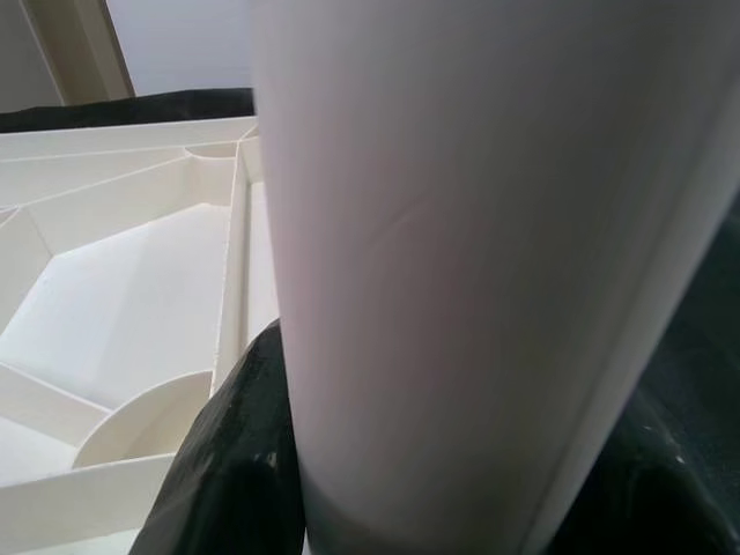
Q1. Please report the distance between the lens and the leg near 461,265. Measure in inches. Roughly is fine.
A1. 2 in.

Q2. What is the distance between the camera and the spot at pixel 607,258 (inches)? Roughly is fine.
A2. 2 in.

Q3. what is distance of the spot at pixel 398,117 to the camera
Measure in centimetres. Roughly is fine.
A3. 4 cm.

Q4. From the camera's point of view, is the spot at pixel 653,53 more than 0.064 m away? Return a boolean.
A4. False

